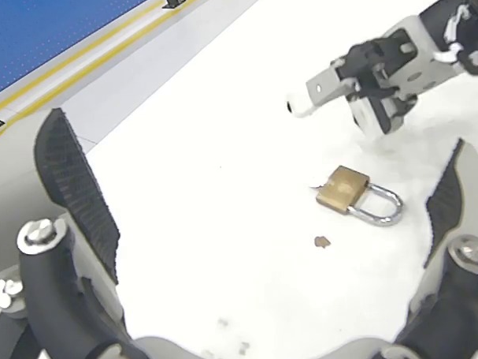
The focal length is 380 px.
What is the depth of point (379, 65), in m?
0.274
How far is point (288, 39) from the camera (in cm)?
61.9
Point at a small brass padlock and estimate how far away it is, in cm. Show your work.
Location: (347, 185)
Edges: (326, 182), (401, 214)
Size in the image = √((401 − 326)² + (214 − 182)²) = 82 px
Real size ≈ 7.2 cm
Depth = focal length × real size / size in the image = 380 × 7.2 / 82 = 33.4 cm
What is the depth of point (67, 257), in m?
0.077
